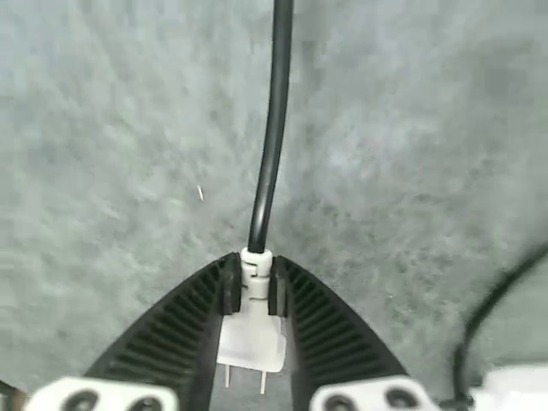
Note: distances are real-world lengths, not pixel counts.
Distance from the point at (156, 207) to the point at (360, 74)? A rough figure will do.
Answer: 3 inches
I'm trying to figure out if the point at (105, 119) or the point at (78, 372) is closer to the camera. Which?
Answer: The point at (105, 119)
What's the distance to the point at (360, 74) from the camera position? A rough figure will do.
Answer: 5 inches
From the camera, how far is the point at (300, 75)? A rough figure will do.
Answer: 5 inches
